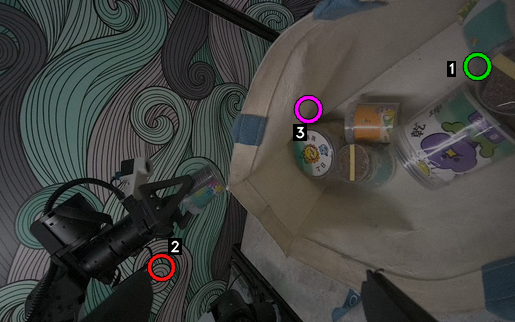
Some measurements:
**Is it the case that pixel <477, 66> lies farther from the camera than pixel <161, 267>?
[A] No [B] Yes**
[A] No

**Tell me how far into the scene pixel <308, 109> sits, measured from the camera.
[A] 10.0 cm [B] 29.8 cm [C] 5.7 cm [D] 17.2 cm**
[B] 29.8 cm

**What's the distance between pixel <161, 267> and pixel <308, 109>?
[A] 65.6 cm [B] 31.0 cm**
[A] 65.6 cm

